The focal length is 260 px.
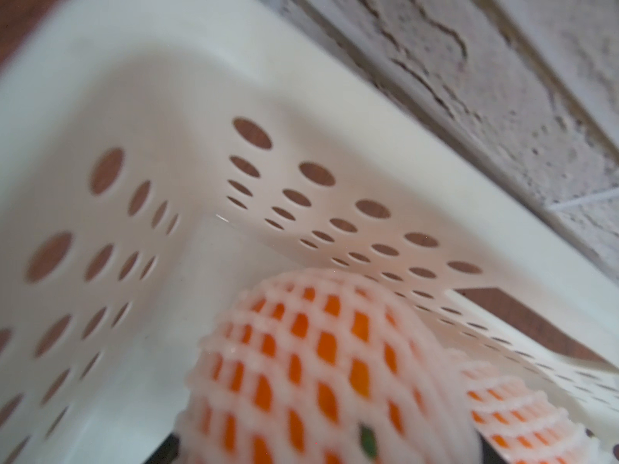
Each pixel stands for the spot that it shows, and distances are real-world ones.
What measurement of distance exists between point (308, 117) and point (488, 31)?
0.089 metres

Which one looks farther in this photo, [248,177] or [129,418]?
[129,418]

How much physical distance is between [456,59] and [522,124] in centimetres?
4.1

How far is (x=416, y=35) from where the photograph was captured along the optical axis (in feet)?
0.343

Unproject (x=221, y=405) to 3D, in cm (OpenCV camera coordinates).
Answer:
(-2.2, 4.0, 6.5)

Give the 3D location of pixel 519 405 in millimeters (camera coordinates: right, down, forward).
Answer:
(93, 72, 106)

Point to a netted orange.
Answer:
[312,362]

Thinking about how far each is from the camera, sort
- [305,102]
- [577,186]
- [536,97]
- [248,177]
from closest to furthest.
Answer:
[305,102] < [248,177] < [536,97] < [577,186]

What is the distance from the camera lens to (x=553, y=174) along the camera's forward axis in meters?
0.122

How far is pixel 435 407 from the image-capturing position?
0.060m

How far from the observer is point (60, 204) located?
0.051 metres

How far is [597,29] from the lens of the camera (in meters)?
0.075

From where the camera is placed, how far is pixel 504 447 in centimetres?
9.9

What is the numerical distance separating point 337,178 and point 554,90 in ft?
0.323

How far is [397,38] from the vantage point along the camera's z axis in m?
0.110

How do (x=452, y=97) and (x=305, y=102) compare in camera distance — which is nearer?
(x=305, y=102)

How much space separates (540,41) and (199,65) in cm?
10.9

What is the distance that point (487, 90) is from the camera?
0.349 feet
